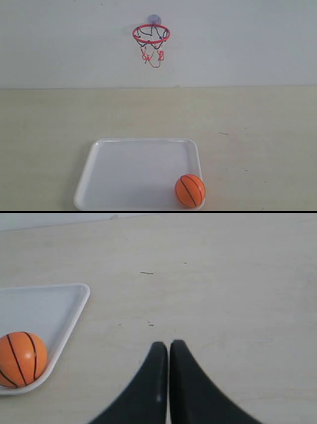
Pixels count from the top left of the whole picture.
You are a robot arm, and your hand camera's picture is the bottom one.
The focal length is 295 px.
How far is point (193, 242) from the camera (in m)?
0.55
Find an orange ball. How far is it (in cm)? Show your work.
Pixel: (16, 359)
Opposite edges: (17, 332), (17, 388)
Apparent span = 388 − 332 = 56 px
Actual span ≈ 6.0 cm
Distance = focal length × actual span / apparent span = 295 × 6.0 / 56 = 31.6 cm
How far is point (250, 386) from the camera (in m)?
0.29
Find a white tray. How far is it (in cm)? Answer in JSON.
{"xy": [49, 302], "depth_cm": 45.4}
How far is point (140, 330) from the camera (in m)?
0.38
